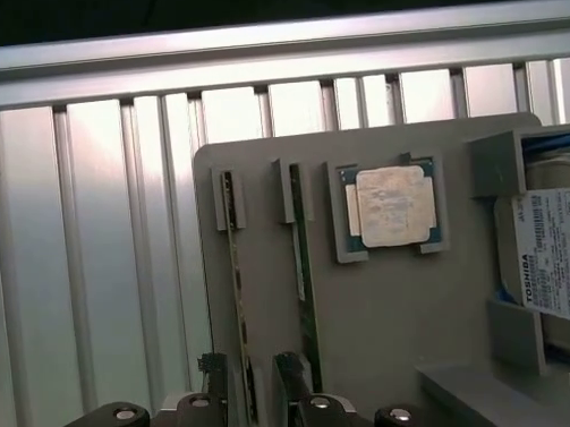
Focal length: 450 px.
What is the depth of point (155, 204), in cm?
26.2
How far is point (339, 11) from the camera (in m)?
1.11
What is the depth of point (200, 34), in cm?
26.4
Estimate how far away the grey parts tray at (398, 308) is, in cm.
26.3
